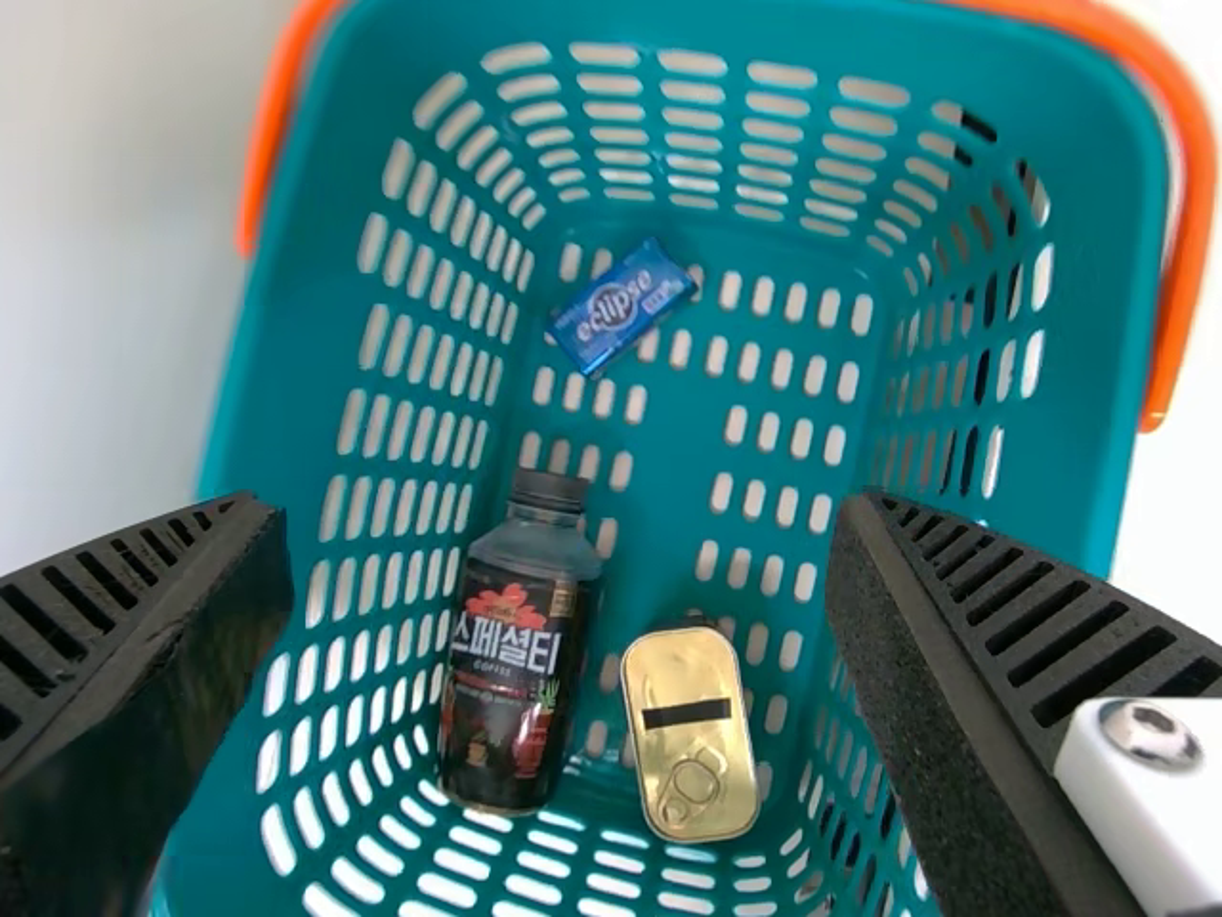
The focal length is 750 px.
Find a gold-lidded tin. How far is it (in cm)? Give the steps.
Pixel: (690, 734)
Edge pixels: (672, 630), (707, 841)
Size in pixels = √((707 - 672)² + (841 - 630)²) = 214 px
True size ≈ 10.1 cm
Distance = focal length · true size / size in pixels = 750 · 10.1 / 214 = 35.4 cm
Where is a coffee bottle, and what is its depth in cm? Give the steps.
Pixel: (516, 650)
Edge pixels: (482, 809), (550, 474)
Size in pixels = √((550 - 482)² + (809 - 474)²) = 342 px
True size ≈ 16.1 cm
Distance = focal length · true size / size in pixels = 750 · 16.1 / 342 = 35.3 cm
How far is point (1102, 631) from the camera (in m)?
0.079
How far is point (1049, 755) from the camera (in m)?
0.067
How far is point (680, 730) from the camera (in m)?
0.356
